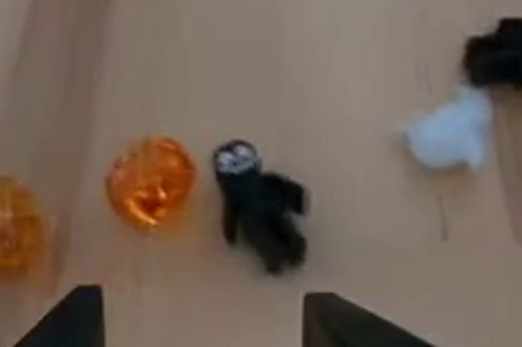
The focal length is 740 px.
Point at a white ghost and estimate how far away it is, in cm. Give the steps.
Pixel: (450, 132)
Edge pixels: (439, 109), (477, 165)
Apparent size = √((477 − 439)² + (165 − 109)²) = 68 px
Actual size ≈ 1.6 cm
Distance from the camera = focal length × actual size ÷ apparent size = 740 × 1.6 ÷ 68 = 17.4 cm
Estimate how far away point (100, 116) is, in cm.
20.3
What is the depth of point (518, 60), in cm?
18.7
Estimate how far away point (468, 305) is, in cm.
16.0
